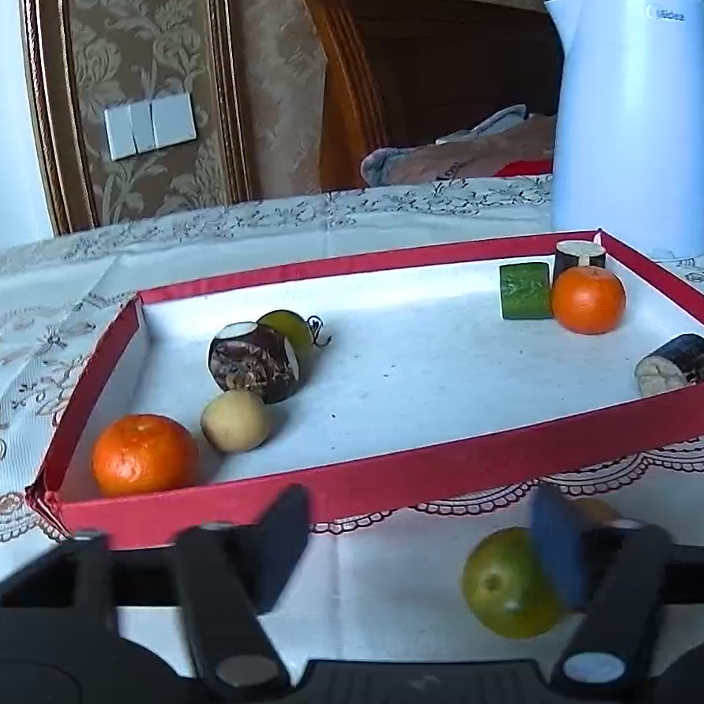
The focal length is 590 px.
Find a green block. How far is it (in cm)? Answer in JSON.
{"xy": [526, 290], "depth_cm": 33.8}
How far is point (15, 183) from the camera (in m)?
0.784
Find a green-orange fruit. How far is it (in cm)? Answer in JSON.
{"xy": [504, 592], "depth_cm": 15.4}
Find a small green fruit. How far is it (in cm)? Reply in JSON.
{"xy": [291, 330], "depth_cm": 30.5}
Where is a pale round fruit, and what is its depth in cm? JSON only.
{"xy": [237, 421], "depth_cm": 24.7}
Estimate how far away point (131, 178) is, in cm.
93.3
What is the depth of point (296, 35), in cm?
117.5
